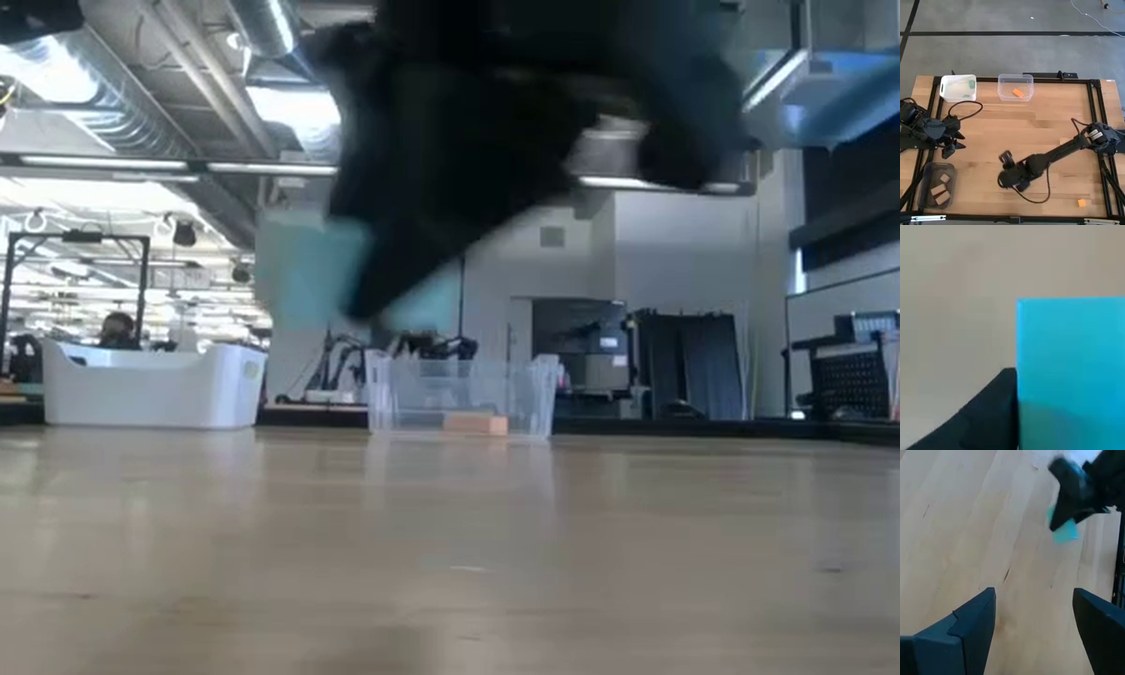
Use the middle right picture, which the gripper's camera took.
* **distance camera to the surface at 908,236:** 14.6 cm
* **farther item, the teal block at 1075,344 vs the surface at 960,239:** the surface at 960,239
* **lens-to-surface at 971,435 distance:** 6.6 cm
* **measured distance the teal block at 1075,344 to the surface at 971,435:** 3.4 cm
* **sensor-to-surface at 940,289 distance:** 15.2 cm
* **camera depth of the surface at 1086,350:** 8.2 cm
